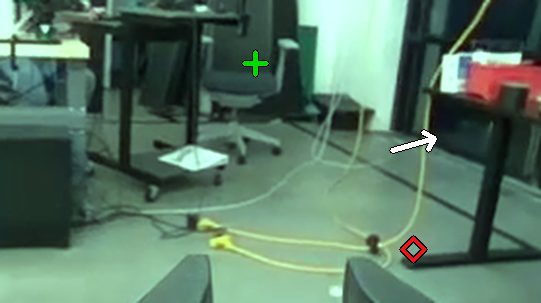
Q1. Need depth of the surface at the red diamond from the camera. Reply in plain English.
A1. Around 9.8 ft.

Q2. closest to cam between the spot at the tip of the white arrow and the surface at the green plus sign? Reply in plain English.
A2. The surface at the green plus sign sits closer.

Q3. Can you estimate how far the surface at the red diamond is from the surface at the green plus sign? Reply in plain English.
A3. ~5.6 ft

